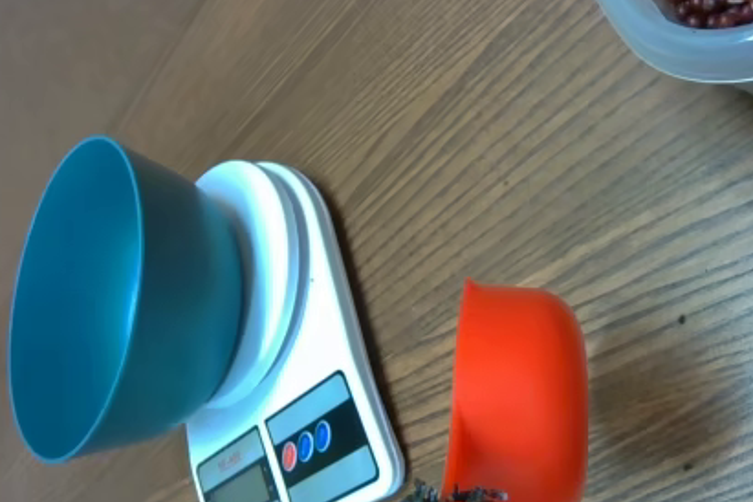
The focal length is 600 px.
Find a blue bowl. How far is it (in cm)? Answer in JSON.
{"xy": [107, 266], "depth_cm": 37.2}
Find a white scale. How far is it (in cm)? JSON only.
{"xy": [297, 460], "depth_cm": 30.3}
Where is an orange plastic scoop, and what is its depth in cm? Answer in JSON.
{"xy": [517, 451], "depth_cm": 12.4}
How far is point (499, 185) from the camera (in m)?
0.27
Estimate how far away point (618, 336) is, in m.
0.23
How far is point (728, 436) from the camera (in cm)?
19.8
